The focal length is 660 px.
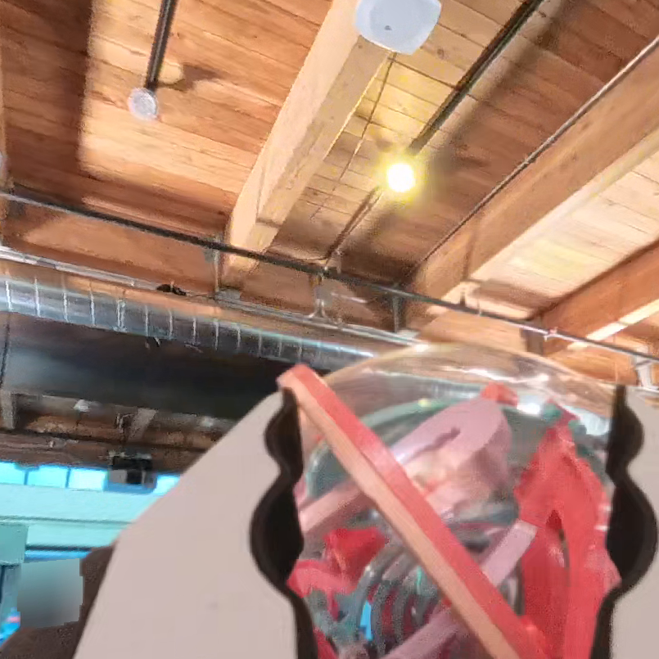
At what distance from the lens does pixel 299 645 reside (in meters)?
0.072

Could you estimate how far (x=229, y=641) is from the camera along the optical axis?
0.074 meters

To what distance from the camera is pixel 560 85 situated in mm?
3161

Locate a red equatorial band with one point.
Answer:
(436, 559)

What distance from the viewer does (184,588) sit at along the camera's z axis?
8.3 cm

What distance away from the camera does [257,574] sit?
84 millimetres

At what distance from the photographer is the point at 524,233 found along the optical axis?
3571 millimetres

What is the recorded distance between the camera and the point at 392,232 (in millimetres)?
4394

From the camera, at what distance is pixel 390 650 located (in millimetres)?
143
